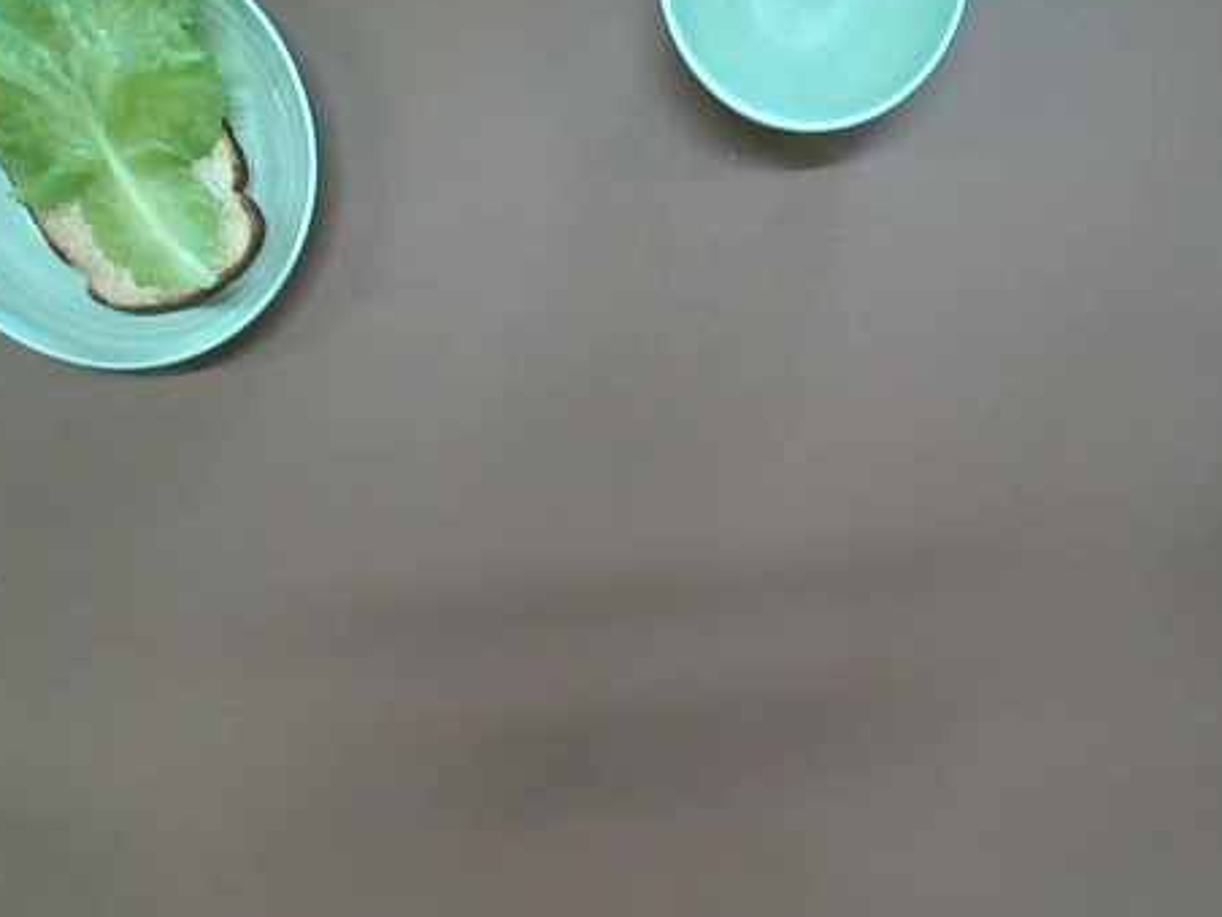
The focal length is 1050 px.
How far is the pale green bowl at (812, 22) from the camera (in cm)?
46.3
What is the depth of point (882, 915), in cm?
59.6
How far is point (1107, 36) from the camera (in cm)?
50.4
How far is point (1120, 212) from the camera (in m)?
0.521
